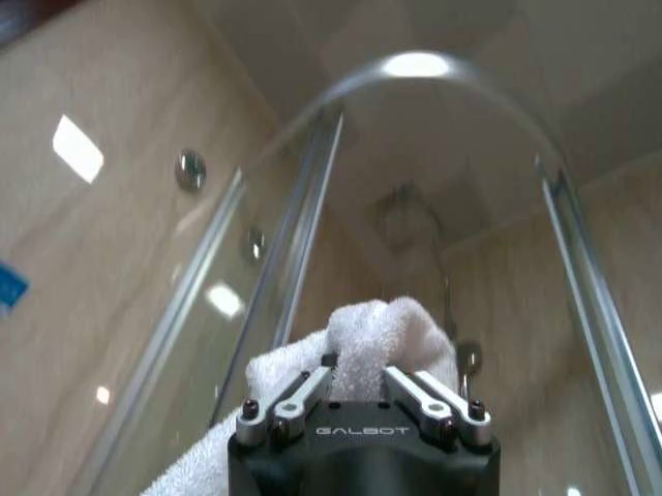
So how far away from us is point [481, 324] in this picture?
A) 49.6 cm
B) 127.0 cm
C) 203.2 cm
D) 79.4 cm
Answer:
B
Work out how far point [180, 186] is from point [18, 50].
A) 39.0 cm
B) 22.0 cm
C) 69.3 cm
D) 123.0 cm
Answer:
A
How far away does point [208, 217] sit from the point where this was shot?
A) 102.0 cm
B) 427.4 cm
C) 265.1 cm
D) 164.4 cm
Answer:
A
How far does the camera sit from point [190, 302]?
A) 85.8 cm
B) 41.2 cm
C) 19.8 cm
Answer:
A
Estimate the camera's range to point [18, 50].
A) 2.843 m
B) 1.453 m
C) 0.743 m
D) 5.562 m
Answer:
C
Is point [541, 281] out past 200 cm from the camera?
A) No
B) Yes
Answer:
A
